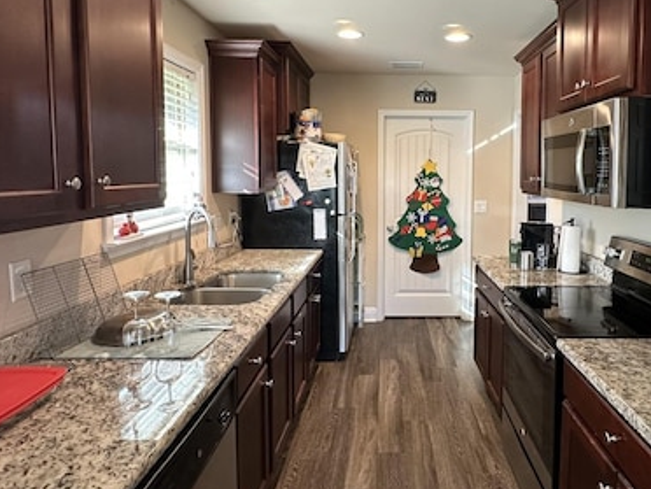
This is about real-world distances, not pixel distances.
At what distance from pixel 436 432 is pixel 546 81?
7.21ft

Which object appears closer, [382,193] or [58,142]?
[58,142]

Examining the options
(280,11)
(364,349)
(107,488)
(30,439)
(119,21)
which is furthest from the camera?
(364,349)

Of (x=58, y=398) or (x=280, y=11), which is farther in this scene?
(x=280, y=11)

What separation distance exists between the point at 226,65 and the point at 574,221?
2448 mm

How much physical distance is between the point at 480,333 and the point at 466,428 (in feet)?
2.07

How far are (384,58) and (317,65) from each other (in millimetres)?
682

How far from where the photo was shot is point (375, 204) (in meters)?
4.69

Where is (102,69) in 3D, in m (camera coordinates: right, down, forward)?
(-0.62, -0.51, 1.46)

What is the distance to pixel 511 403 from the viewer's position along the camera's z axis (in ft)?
7.79

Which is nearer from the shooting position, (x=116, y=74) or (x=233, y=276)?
(x=116, y=74)

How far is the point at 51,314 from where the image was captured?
1.81 m

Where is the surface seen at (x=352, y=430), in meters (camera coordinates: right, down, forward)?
(0.19, 1.07, 2.94)

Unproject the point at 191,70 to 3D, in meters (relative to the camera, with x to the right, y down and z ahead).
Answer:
(-0.77, -1.05, 2.95)

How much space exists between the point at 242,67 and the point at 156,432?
2.50 meters

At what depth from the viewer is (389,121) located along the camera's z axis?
15.0 feet

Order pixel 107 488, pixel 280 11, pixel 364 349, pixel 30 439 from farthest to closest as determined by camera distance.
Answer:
pixel 364 349 > pixel 280 11 > pixel 30 439 > pixel 107 488

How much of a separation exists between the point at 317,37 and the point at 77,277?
7.37 feet

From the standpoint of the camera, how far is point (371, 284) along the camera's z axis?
15.9 ft

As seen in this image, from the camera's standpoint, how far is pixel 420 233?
464 cm

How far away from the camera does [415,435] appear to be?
2831 mm

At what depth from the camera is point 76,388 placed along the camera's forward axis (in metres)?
1.48

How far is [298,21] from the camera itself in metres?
2.98
